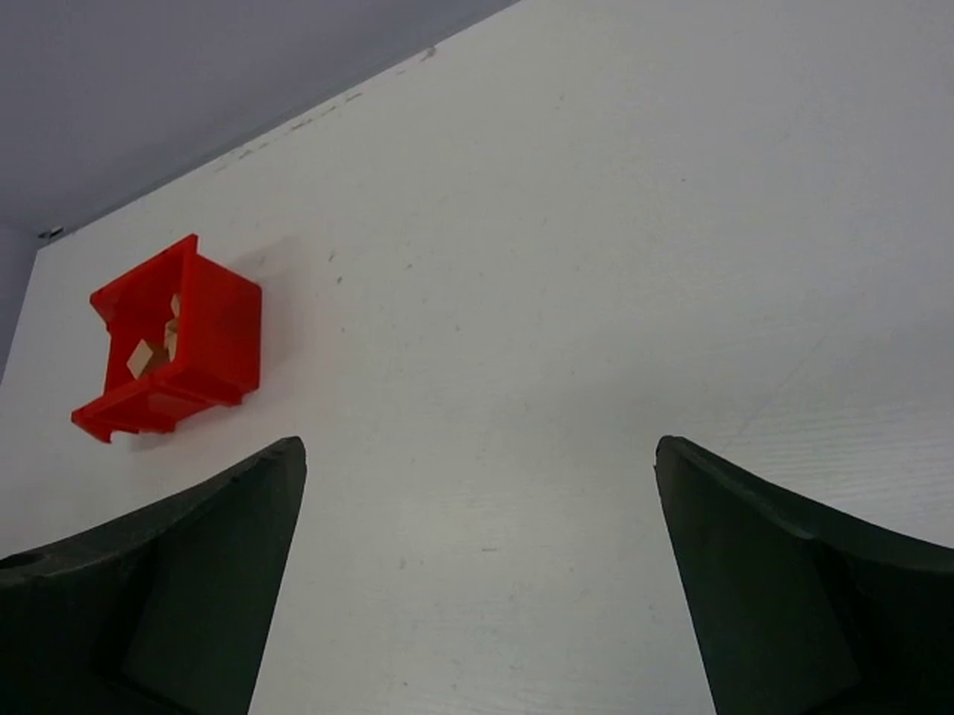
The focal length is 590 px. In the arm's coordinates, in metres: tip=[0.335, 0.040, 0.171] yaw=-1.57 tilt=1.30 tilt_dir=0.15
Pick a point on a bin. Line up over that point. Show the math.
Bin: pixel (224, 321)
Where the gripper would land: (664, 520)
Error right in the image ≈ -0.322 m
Error up in the image ≈ 0.172 m
Image right, in the arm's axes = (cos(yaw), sin(yaw)) = (cos(-1.57), sin(-1.57)) = (0.001, -1.000)
Image up, in the arm's axes = (-sin(yaw), cos(yaw)) = (1.000, 0.001)
Move = error right · image right + error up · image up = -0.322 · (0.001, -1.000) + 0.172 · (1.000, 0.001) = (0.172, 0.322) m
New position = tip + move = (0.335, 0.040) + (0.172, 0.322) = (0.507, 0.362) m
Length of the move = √(0.172² + 0.322²) = 0.365 m
Lined up before the move (within 0.02 m)? 0.365 ≥ 0.02, so no
